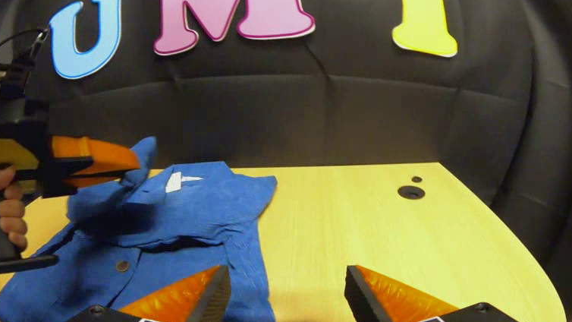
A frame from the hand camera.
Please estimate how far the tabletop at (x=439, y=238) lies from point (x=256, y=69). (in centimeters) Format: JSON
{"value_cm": 47.2}
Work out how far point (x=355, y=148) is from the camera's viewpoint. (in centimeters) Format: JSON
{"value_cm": 54.5}
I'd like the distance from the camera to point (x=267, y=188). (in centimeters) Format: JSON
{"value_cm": 44.7}
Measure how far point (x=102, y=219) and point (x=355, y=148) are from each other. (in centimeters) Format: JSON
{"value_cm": 55.3}
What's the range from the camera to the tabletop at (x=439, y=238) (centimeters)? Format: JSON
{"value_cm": 28.4}
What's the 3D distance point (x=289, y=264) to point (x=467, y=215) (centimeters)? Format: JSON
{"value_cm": 31.0}
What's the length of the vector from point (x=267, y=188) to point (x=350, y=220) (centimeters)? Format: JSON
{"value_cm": 16.9}
